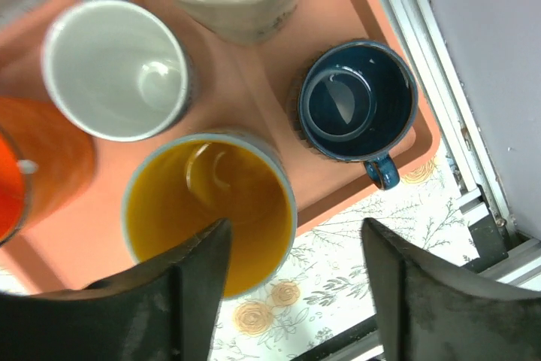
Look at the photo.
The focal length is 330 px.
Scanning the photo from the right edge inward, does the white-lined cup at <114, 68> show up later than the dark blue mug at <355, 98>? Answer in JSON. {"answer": "yes"}
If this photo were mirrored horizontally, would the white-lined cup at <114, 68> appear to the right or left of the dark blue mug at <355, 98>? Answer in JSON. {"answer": "right"}
